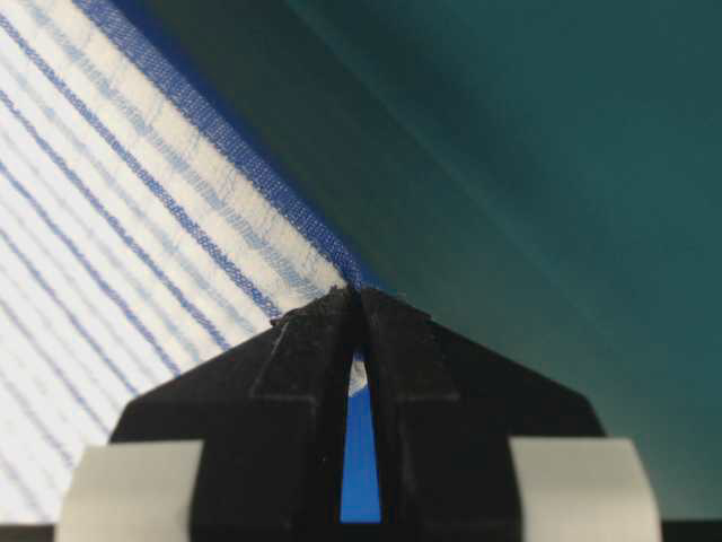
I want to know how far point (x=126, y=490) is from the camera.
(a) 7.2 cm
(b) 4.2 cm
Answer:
a
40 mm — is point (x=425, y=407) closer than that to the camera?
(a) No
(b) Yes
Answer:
a
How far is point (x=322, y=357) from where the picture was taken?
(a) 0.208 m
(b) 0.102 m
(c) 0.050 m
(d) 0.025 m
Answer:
b
